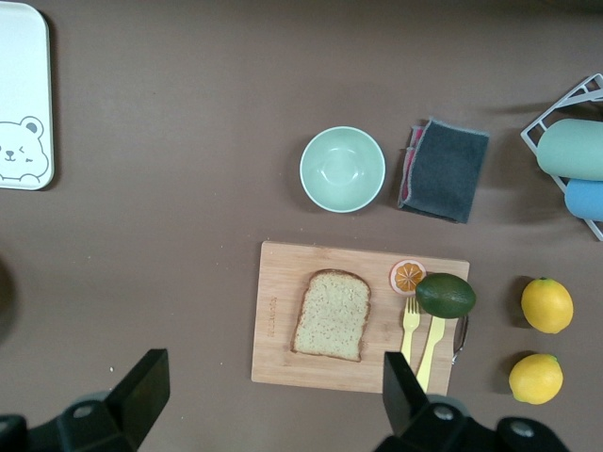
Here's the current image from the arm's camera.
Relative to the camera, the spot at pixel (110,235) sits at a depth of 0.581 m.
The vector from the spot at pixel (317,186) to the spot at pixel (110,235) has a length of 0.341 m.
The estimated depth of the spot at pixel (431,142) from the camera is 0.541 m.
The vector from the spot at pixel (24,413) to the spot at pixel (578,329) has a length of 0.953 m.
